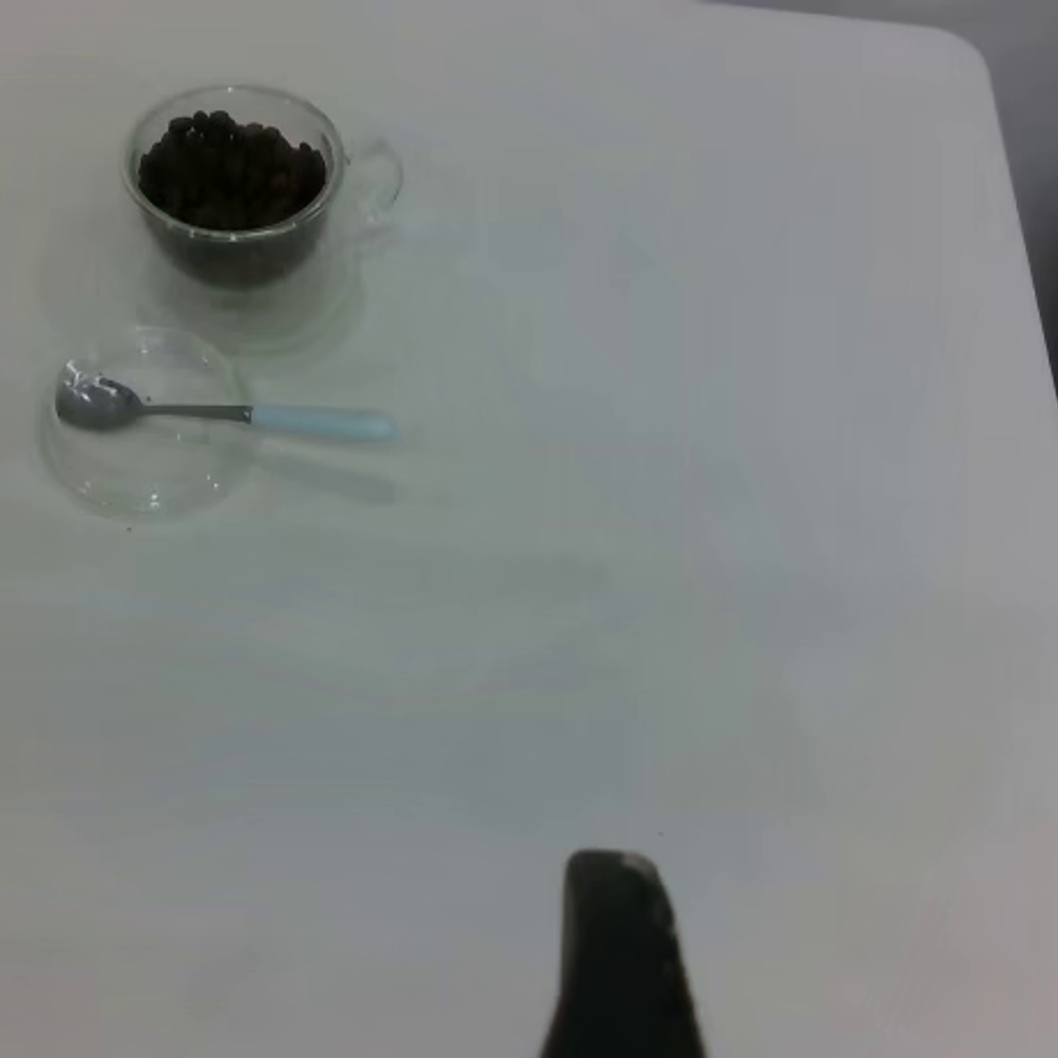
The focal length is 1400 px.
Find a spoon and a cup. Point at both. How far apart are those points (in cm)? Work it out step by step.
Spoon: at (88, 402), depth: about 57.0 cm
Cup: at (227, 259), depth: about 55.2 cm
Gap across the image: about 7.9 cm
Depth gap = 57.0 - 55.2 = 1.8 cm
Distance = sqrt(gap across the image^2 + depth gap^2) = sqrt(7.9^2 + 1.8^2) = 8.1 cm
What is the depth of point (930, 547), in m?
0.555
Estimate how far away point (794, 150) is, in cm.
67.1
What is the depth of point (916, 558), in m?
0.552
